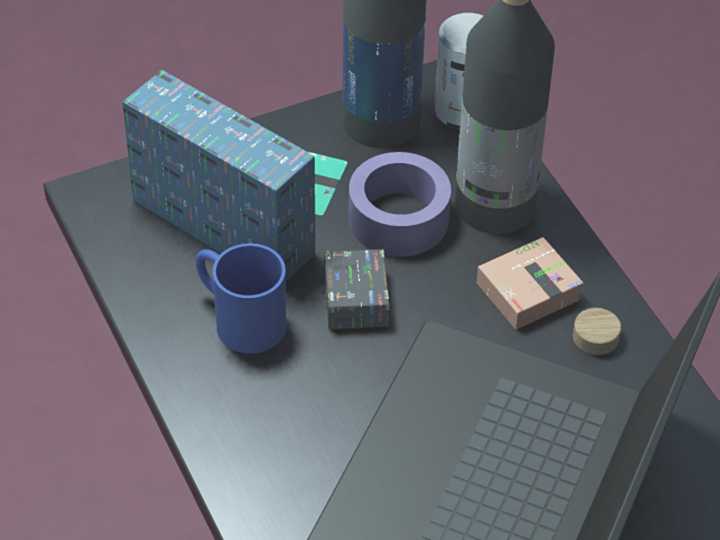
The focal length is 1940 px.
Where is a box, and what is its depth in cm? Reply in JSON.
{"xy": [355, 289], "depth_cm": 197.6}
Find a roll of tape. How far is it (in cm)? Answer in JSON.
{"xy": [401, 181], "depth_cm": 209.9}
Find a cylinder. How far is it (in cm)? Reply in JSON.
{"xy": [597, 331], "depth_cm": 196.3}
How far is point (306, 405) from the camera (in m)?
1.92
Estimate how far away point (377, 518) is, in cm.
182.0
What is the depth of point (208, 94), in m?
3.32
